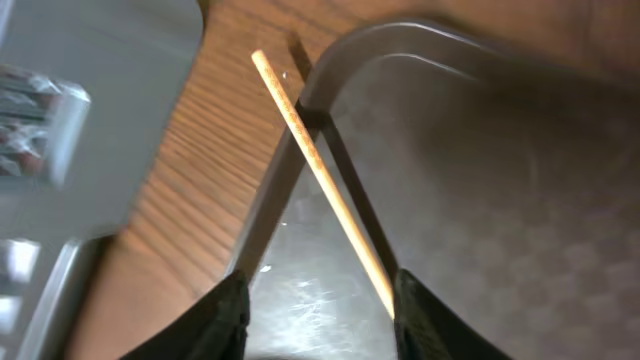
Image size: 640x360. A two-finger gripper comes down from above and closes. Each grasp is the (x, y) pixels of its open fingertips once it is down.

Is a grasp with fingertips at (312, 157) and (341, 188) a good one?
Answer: No

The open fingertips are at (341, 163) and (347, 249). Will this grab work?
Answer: No

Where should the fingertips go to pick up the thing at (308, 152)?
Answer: [[305, 183], [348, 159]]

